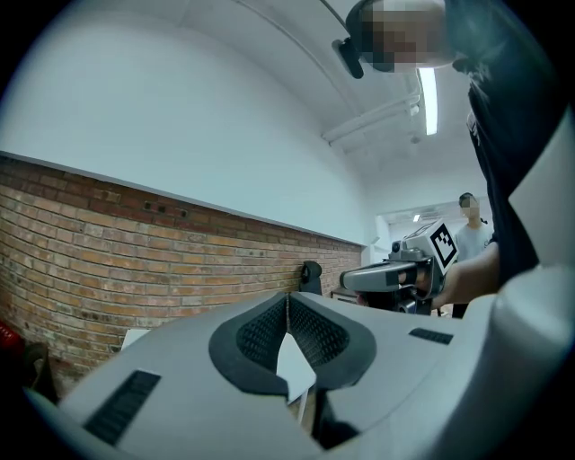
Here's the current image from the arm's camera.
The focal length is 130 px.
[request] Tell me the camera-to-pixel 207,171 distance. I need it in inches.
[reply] 24.2
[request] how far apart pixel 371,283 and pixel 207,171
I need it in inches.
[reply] 30.7
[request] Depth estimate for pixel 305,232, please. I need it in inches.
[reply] 53.8
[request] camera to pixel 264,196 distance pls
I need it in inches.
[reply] 34.0
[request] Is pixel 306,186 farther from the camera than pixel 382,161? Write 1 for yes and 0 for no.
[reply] 0
